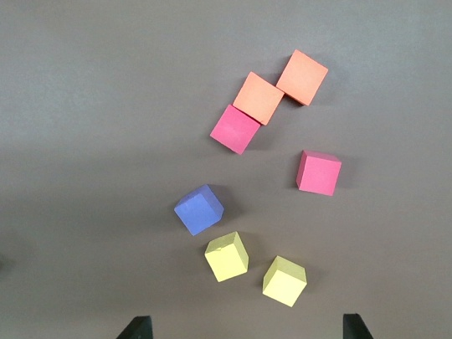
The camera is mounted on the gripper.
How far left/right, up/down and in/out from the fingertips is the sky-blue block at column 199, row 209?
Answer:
10.7 cm to the left, then 0.1 cm up, then 40.0 cm forward.
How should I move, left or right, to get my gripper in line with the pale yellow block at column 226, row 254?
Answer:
Left.
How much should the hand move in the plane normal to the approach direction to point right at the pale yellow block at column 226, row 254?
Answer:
6.4 cm to the left, then 8.5 cm down.
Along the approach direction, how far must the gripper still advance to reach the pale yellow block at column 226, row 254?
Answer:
About 42.0 cm.
